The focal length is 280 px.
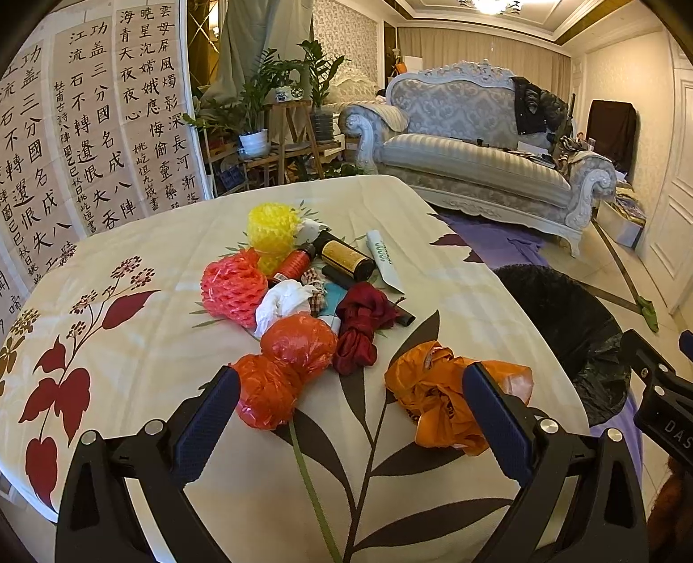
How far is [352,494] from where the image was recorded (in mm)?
115

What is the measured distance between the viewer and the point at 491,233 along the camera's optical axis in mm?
1510

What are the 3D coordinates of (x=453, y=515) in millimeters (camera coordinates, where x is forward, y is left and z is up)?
(98, -57, -125)

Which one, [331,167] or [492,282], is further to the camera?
[331,167]

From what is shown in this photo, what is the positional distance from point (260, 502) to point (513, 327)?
22.5 centimetres

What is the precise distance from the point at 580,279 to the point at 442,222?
151.2 centimetres

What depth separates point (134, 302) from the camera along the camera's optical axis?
240 millimetres

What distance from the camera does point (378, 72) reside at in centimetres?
375.2

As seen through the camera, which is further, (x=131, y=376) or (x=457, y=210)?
(x=457, y=210)

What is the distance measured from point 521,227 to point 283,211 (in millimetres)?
1841

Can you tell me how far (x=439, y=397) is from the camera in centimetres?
12.6

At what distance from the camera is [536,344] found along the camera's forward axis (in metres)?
0.18

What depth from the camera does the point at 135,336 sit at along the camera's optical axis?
0.20 meters

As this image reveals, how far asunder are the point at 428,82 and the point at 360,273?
238.6 cm

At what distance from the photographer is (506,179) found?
1353mm

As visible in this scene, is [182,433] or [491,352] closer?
[182,433]

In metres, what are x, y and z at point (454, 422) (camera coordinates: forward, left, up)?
(0.110, -0.051, -0.066)

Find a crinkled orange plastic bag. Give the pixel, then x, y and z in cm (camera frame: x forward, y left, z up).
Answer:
(441, 408), at (12.1, -4.7, -6.3)
